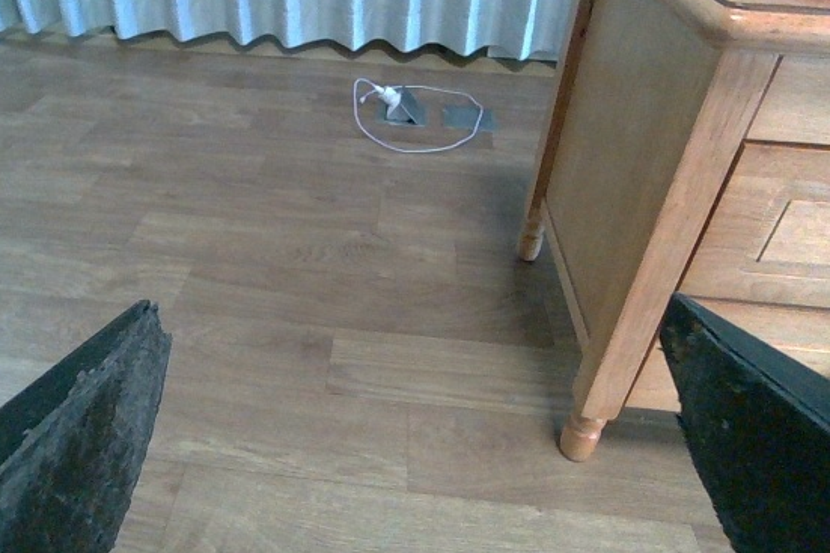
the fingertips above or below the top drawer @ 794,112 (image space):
below
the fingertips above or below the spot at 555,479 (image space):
above
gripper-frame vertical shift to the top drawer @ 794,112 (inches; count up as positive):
-3.4
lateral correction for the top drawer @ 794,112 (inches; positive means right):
+11.9
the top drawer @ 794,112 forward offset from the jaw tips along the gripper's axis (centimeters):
31.3
